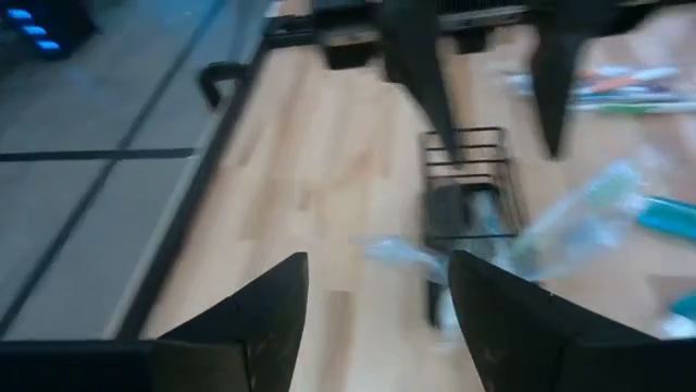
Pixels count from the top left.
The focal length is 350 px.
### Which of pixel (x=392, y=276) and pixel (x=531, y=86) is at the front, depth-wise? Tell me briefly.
Looks like pixel (x=531, y=86).

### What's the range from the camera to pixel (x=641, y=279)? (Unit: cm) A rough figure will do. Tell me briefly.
Close to 31 cm.

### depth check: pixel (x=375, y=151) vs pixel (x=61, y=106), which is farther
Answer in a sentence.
The more distant is pixel (x=61, y=106).

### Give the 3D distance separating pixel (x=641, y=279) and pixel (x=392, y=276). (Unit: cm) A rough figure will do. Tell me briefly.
~23 cm

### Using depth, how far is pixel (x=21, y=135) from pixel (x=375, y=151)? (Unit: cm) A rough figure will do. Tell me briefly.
Around 297 cm, point to point.

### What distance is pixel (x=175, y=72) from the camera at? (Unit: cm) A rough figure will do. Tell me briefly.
247 cm or so.

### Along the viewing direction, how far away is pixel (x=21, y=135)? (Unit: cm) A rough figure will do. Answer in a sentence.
Pixel (x=21, y=135) sits about 236 cm away.

